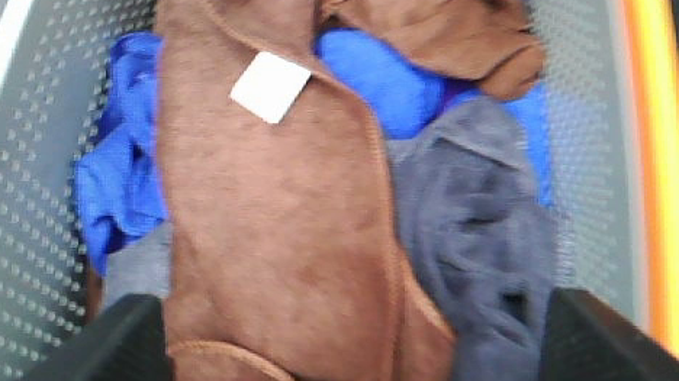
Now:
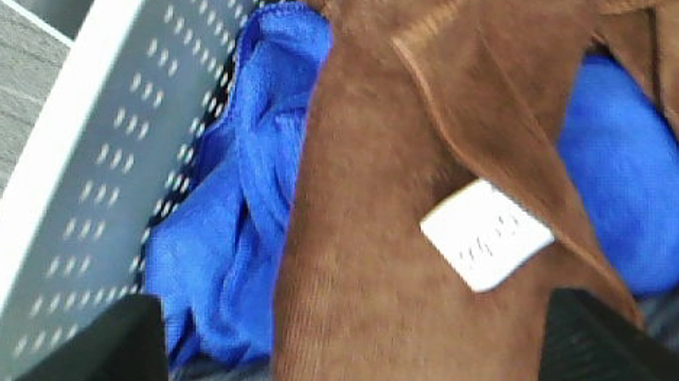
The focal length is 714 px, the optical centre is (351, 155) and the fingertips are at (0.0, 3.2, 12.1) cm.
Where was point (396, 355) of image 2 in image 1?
[234, 163]
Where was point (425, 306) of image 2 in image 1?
[246, 138]
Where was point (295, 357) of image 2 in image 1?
[172, 171]
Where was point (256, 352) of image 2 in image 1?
[160, 222]
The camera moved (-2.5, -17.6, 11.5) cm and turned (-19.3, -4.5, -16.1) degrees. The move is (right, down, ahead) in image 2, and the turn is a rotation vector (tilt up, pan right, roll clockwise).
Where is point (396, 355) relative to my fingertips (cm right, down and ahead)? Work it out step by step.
Match in image 1: (234, 163)
Lens distortion: small
Without the rotation = (234, 163) rotated by (19.3, 4.5, 16.1) degrees = (323, -109)
Shift in y = -109 − 355 = -464 px
Pixels from centre = -109 − 155 = -264 px
Depth = (focal length × move down − pixels from centre × move ahead) ÷ shift = (714 × (-17.6) − (-264) × 11.5) ÷ (-464) = (-12566.4 − (-3036)) ÷ (-464) = -9530.4 ÷ (-464) = 20.5 cm
Right of the camera = (x − centre x) × depth ÷ focal length = (396 − 351) × 20.5 ÷ 714 = 1.3 cm
Down from the camera = (y − centre y) × depth ÷ focal length = (355 − 155) × 20.5 ÷ 714 = 5.7 cm
From the fingertips = (right, down, depth) − fingertips = (1.3, 5.7, 20.5) − (0.0, 3.2, 12.1) = (1.3, 2.5, 8.4) cm
Between the fingers? no
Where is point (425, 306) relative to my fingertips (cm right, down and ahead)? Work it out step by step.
Match in image 1: (246, 138)
Lens distortion: small
Without the rotation = (246, 138) rotated by (19.3, 4.5, 16.1) degrees = (342, -133)
Shift in y = -133 − 306 = -439 px
Pixels from centre = -133 − 155 = -288 px
Depth = (focal length × move down − pixels from centre × move ahead) ÷ shift = (714 × (-17.6) − (-288) × 11.5) ÷ (-439) = (-12566.4 − (-3312)) ÷ (-439) = -9254.4 ÷ (-439) = 21.1 cm
Right of the camera = (x − centre x) × depth ÷ focal length = (425 − 351) × 21.1 ÷ 714 = 2.2 cm
Down from the camera = (y − centre y) × depth ÷ focal length = (306 − 155) × 21.1 ÷ 714 = 4.5 cm
From the fingertips = (right, down, depth) − fingertips = (2.2, 4.5, 21.1) − (0.0, 3.2, 12.1) = (2.2, 1.3, 9.0) cm
Between the fingers? no
